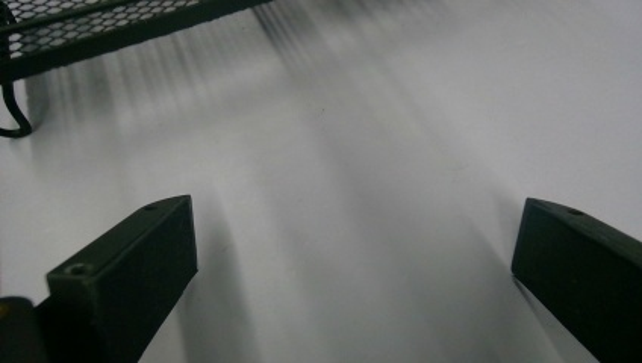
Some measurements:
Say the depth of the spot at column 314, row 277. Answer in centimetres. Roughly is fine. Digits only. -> 10
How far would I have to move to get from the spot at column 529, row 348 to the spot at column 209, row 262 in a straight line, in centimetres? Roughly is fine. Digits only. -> 9
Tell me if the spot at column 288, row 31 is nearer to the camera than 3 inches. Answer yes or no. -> no
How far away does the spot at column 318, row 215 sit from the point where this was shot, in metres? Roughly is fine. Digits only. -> 0.11
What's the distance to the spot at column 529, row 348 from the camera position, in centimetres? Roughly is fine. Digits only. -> 9
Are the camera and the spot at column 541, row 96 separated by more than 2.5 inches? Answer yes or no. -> yes
